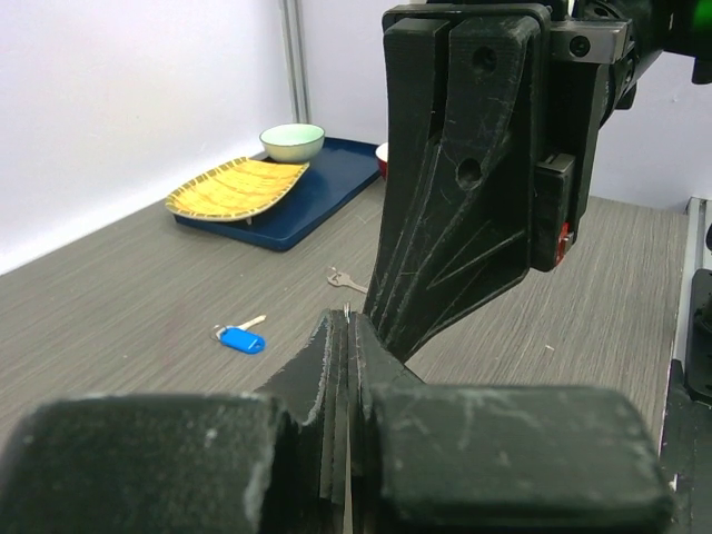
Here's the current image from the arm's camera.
Which one is deeper in the image, the spot at (631, 82) or the spot at (38, 90)?
I'd go with the spot at (38, 90).
What's the depth of the spot at (128, 286) in this frame?
Depth: 51.2 cm.
How far is the spot at (542, 213) from me, looking through this camera?
Depth: 15.6 cm.
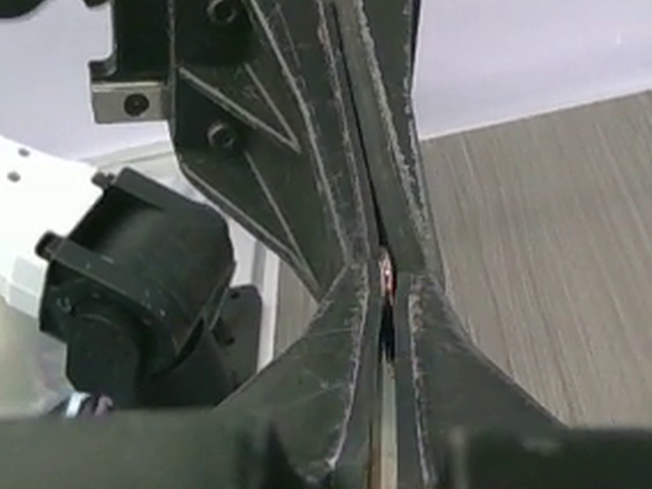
Which one is deeper in the image, the spot at (602, 19) or the spot at (487, 253)?
I'd go with the spot at (602, 19).
What's the depth of the spot at (37, 95) in this frame?
Depth: 73.3 cm.
How far is the spot at (416, 230) from me, looking through this camera?
Depth: 15.9 cm.
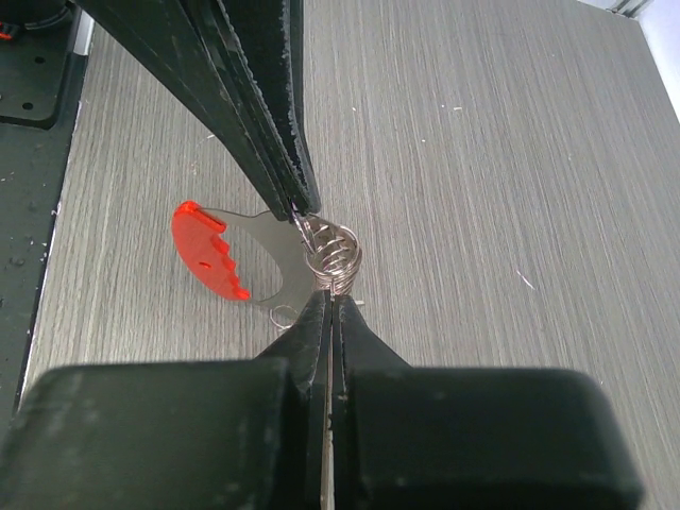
Which one is deeper in the image, the spot at (560, 319) or the spot at (298, 206)?
I'd go with the spot at (560, 319).
What's the depth of the spot at (601, 211) in this frame?
Depth: 44.6 cm.
How far is the spot at (472, 136) from me, looking through this camera?
Depth: 42.1 cm.
